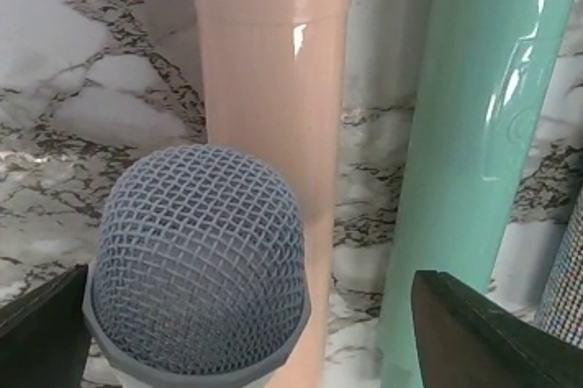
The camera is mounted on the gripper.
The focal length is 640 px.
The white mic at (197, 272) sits 0.03 meters from the gripper's fingertips.
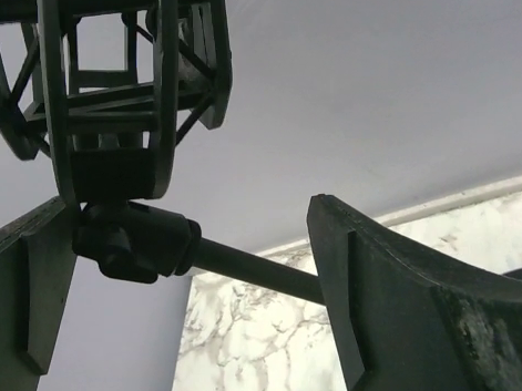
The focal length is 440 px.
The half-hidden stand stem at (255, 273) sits 0.04 meters from the gripper's fingertips.
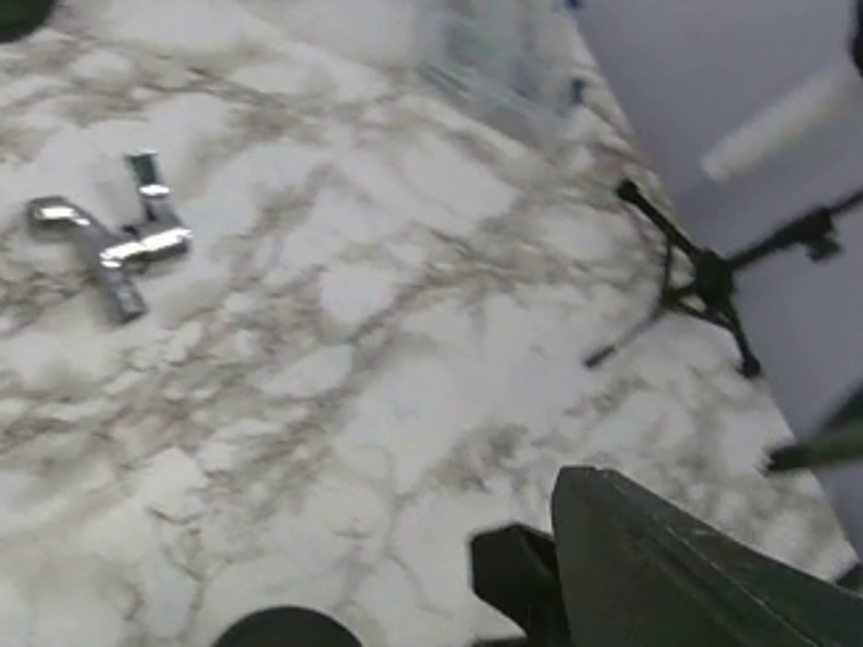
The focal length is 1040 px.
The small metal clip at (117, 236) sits 0.44 meters from the gripper's fingertips.
